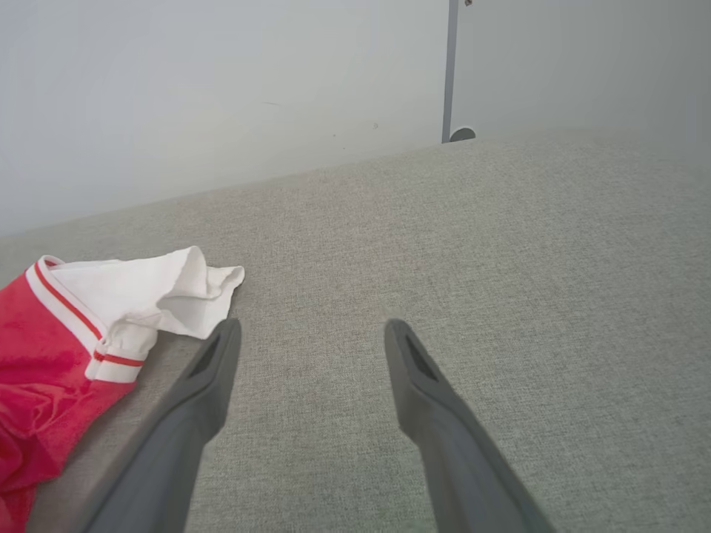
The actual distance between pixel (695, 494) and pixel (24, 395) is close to 30.7 centimetres.
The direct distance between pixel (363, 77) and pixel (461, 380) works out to 45.2 centimetres.
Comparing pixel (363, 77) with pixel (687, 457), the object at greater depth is pixel (363, 77).
